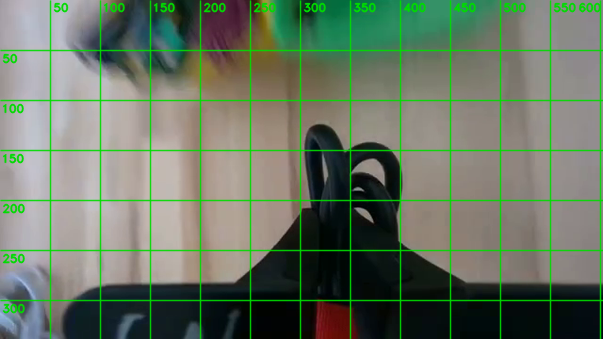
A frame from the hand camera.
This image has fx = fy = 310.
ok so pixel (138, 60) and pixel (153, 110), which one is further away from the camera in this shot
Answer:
pixel (153, 110)
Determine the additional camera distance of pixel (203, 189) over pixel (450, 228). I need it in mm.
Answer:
56
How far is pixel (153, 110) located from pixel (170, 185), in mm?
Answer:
65
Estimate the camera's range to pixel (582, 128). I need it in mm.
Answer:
157
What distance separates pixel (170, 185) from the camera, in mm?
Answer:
241
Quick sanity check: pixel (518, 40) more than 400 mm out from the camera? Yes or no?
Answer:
no
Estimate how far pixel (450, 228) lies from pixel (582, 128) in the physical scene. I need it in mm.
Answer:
84
